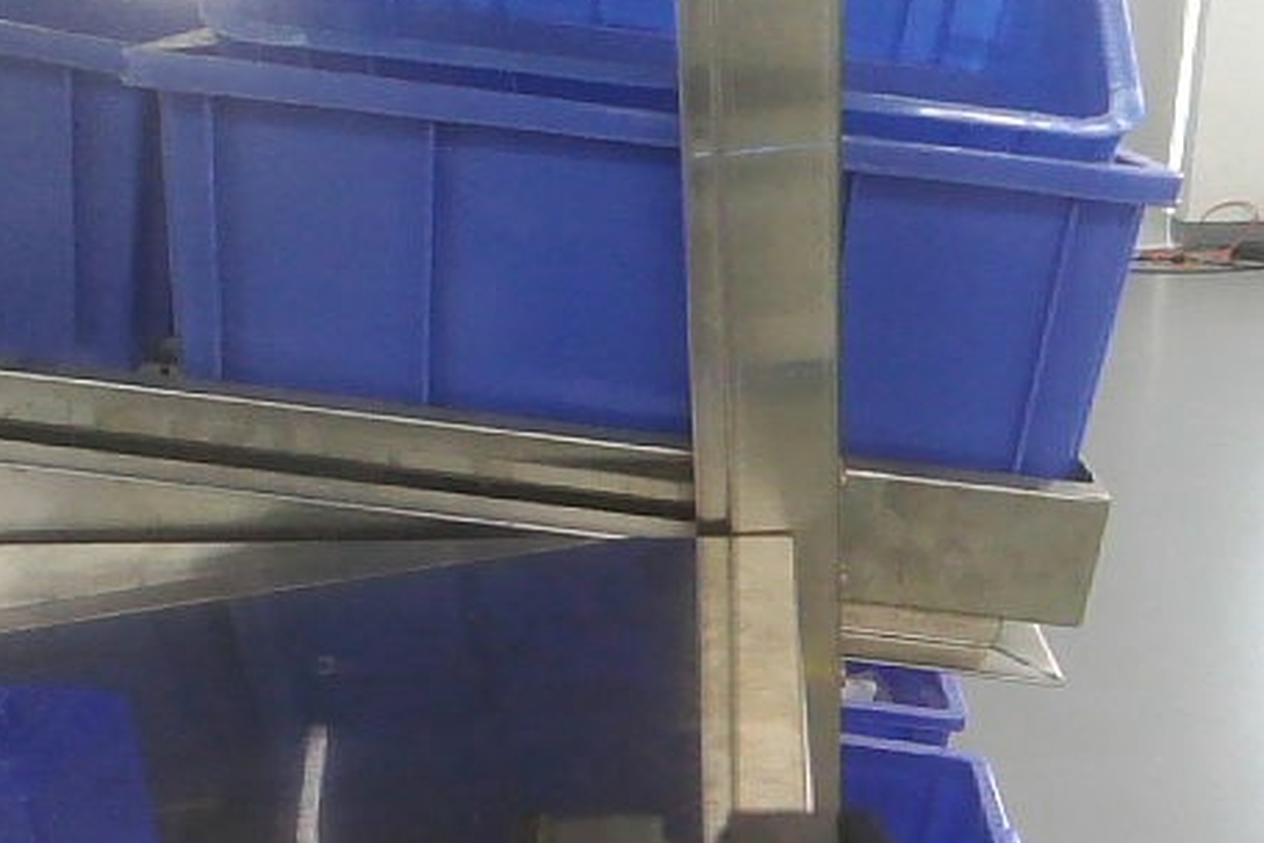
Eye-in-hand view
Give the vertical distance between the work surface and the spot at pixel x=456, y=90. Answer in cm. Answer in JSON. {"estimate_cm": 18.5}
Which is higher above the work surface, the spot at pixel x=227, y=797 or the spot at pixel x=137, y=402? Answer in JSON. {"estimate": "spot at pixel x=137, y=402"}
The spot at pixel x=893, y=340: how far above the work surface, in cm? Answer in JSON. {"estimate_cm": 6.9}
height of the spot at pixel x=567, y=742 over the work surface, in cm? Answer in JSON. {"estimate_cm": 0.0}
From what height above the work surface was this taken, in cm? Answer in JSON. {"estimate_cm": 22.3}
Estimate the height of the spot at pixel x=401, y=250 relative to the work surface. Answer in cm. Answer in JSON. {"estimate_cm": 11.5}
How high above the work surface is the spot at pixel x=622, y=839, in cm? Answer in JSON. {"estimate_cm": 16.2}
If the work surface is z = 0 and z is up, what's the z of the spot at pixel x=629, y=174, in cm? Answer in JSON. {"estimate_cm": 14.8}
